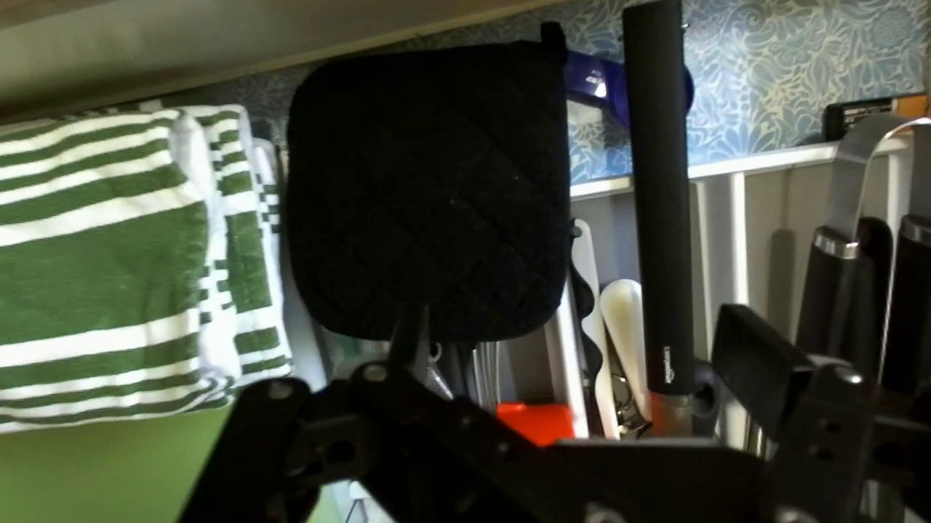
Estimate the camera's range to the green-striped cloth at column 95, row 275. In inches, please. 11.2 in
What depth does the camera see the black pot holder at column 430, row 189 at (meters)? 0.295 m
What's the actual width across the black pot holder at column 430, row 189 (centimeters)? 16.7 cm
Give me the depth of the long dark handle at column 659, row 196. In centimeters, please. 28.5 cm
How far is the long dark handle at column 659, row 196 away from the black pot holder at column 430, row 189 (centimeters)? 12.3 cm
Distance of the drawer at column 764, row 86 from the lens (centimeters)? 31.9 cm
